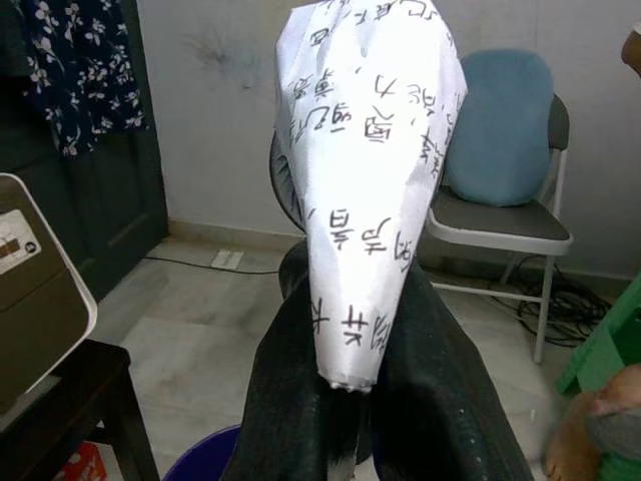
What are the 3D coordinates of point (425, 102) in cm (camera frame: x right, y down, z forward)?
(1.6, -2.1, 6.3)

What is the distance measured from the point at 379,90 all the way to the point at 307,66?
1.8 cm

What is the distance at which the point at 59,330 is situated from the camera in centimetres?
45.0

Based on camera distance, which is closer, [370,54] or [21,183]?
[370,54]

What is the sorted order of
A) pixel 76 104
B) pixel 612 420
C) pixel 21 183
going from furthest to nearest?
pixel 76 104, pixel 612 420, pixel 21 183

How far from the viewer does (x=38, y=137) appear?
37.76 inches

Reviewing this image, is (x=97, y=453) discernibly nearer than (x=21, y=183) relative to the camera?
No

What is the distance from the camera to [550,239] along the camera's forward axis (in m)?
0.99

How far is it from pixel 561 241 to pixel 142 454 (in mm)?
1000

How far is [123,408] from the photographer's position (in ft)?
1.99

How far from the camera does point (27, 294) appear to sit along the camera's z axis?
41.5cm

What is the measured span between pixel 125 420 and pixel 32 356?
25.5 centimetres

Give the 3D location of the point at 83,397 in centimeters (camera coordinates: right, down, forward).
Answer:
(-29.8, 20.2, 51.5)

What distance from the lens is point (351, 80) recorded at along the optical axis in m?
0.07

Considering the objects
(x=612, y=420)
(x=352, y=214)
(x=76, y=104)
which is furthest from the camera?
(x=76, y=104)

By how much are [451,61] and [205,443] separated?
0.67 meters

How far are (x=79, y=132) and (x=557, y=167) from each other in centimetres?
125.8

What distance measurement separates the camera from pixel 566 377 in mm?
1030

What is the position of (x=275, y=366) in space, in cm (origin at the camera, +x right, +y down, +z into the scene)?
(-0.7, 1.9, 6.1)

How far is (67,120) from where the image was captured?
899mm

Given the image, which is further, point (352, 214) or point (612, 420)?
point (612, 420)

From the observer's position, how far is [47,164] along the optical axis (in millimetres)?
991
